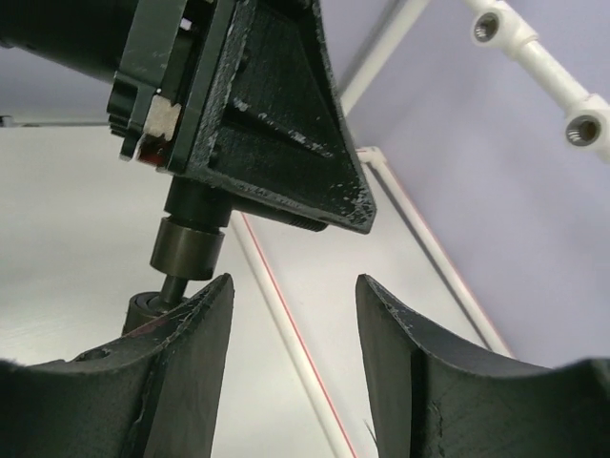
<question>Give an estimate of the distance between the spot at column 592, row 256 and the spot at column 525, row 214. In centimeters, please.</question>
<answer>11.4 cm</answer>
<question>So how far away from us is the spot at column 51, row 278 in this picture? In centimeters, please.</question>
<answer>42.5 cm</answer>
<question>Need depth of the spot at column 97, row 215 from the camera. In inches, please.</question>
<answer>19.3 in</answer>
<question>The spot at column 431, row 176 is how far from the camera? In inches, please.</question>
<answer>29.9 in</answer>
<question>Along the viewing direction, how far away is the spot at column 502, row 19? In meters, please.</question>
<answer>0.380 m</answer>
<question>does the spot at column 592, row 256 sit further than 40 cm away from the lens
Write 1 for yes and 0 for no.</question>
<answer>1</answer>
